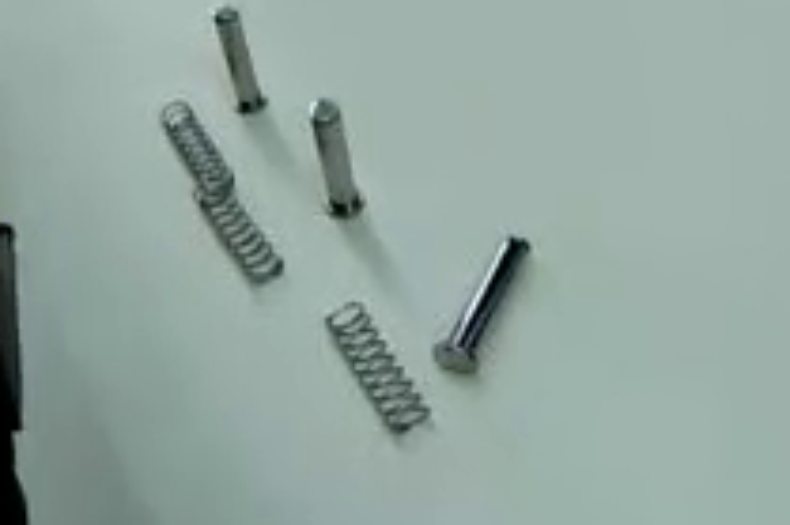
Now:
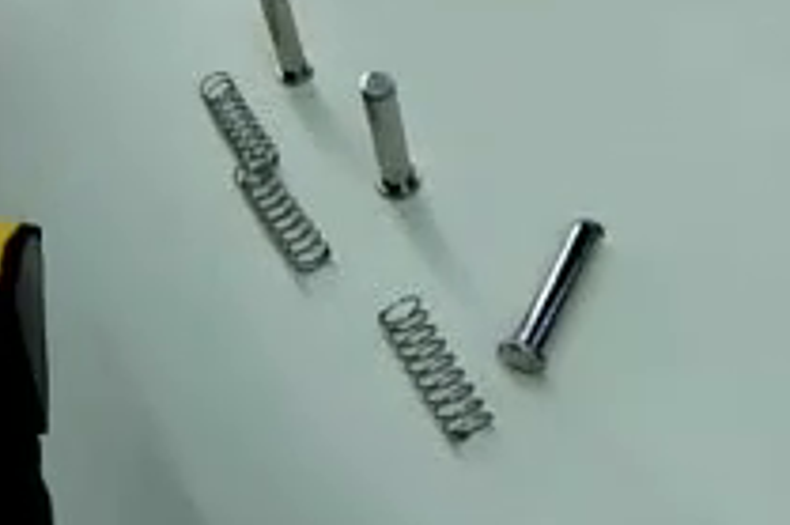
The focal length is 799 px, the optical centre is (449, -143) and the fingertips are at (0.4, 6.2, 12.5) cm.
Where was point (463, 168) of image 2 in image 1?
[405, 191]
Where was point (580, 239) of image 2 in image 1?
[508, 253]
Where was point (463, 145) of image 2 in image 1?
[406, 170]
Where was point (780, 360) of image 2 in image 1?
[718, 367]
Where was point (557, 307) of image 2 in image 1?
[488, 314]
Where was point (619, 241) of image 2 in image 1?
[546, 257]
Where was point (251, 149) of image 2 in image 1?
[209, 171]
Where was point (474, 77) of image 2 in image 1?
[415, 107]
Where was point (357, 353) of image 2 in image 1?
[305, 354]
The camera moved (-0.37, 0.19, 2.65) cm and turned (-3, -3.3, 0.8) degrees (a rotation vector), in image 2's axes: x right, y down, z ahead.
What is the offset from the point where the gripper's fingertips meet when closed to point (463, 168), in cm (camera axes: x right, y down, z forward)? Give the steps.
Same point in image 1: (405, 191)
Lens distortion: too large to triangulate
Depth ≈ 28.8 cm
Right of the camera ≈ 0.5 cm
Down from the camera ≈ 11.8 cm
Offset = (right, down, depth) - fingertips = (0.5, 11.8, 28.8) - (0.4, 6.2, 12.5) = (0.1, 5.6, 16.3) cm
Between the fingers? no
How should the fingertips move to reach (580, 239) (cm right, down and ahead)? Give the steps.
Same point in image 1: (508, 253)
Lens distortion: too large to triangulate
Depth ≈ 24.8 cm
Right of the camera ≈ 4.5 cm
Down from the camera ≈ 13.1 cm
Offset = (right, down, depth) - fingertips = (4.5, 13.1, 24.8) - (0.4, 6.2, 12.5) = (4.1, 6.9, 12.3) cm
Between the fingers? no
